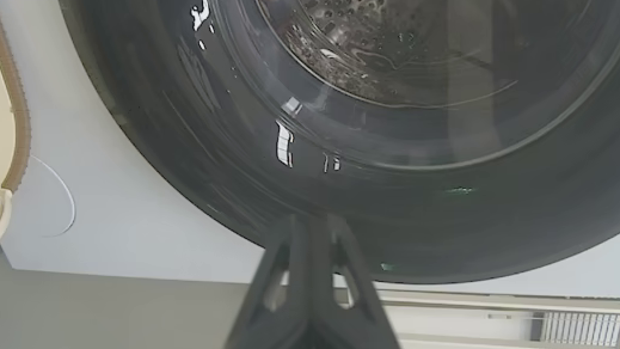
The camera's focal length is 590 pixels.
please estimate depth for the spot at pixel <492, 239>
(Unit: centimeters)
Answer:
~43.7 centimeters
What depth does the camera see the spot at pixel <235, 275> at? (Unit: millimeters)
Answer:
~558 millimeters
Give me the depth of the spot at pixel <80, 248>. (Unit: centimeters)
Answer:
~57.5 centimeters
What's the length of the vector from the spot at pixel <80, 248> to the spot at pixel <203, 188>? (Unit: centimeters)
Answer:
~19.9 centimeters
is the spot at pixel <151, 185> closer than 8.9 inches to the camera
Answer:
no
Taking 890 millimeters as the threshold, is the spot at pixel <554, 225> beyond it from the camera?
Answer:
no
